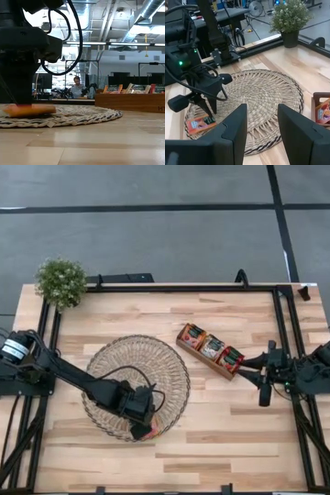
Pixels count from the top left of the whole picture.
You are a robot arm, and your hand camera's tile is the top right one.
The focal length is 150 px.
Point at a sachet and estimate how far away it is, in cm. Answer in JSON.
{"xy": [203, 123], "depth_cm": 43.0}
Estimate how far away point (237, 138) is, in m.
0.065
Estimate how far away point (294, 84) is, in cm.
49.6
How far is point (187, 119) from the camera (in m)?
0.462
